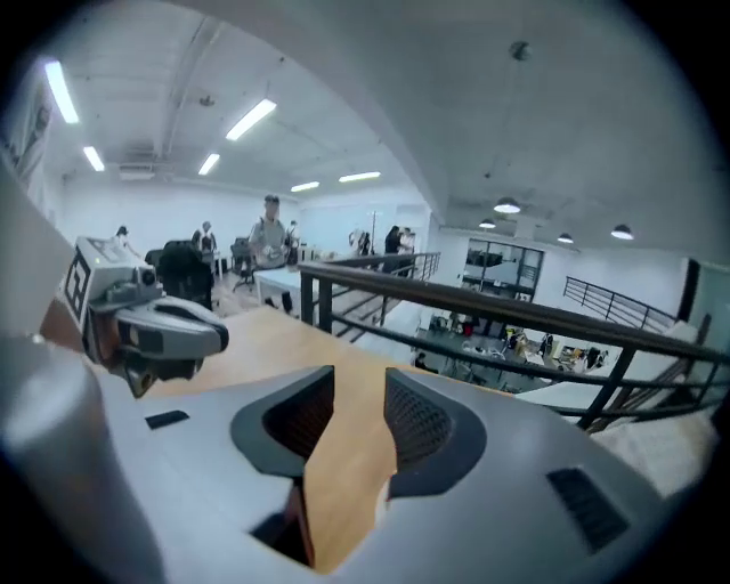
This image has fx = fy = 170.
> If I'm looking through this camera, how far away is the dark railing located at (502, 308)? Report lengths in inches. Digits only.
17.9
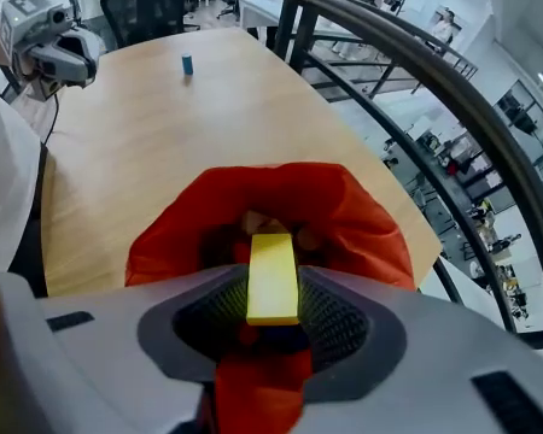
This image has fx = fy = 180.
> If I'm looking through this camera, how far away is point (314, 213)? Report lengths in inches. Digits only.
5.8
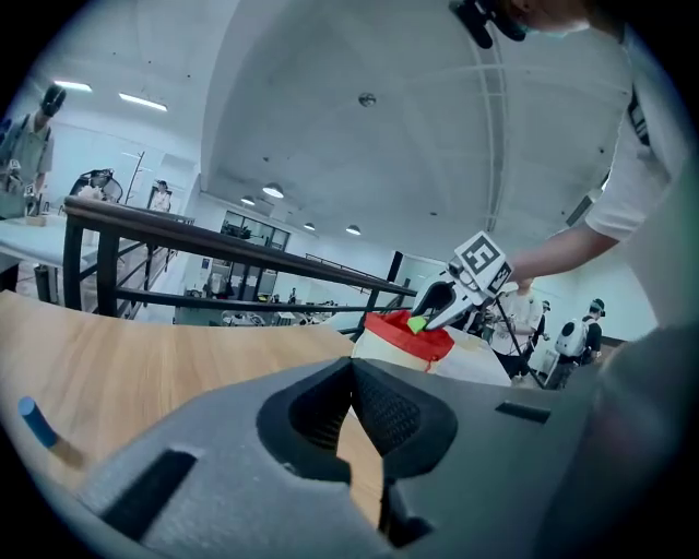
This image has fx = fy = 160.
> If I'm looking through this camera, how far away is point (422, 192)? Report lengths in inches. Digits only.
144.1
